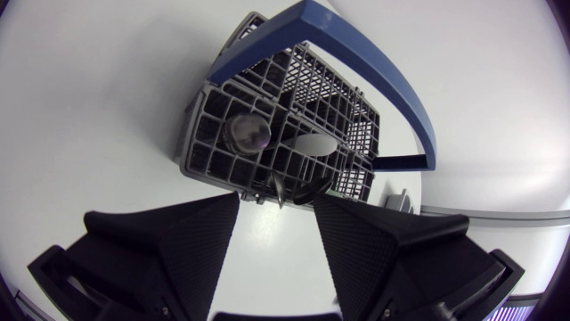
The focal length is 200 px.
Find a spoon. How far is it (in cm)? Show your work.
Position in the image: (315, 144)
Edges: (284, 145), (337, 145)
Span in pixels = 337 - 284 = 53 px
Real span ≈ 4.3 cm
Distance = focal length * real span / span in pixels = 200 * 4.3 / 53 = 16.2 cm
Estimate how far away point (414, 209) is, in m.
0.526
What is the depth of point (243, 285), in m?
0.258
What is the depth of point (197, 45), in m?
0.237
